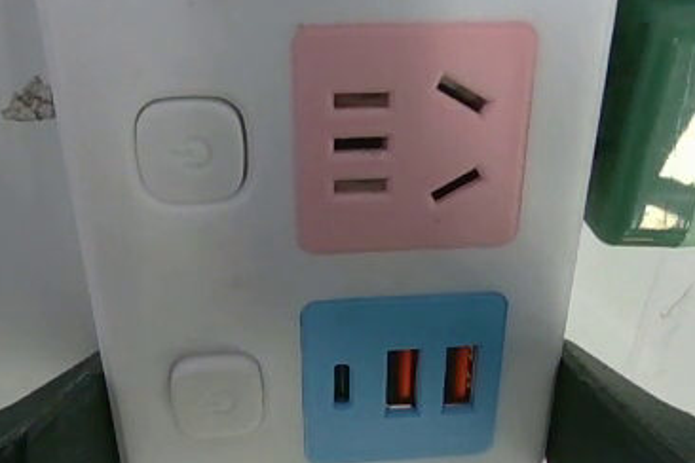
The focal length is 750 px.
Scanning upward from the bottom edge of the image, which of the power strip or the pink outlet do you hit first?
the pink outlet
If a scanner read this picture from top to bottom, which of the pink outlet or the power strip would get scanned last?
the pink outlet
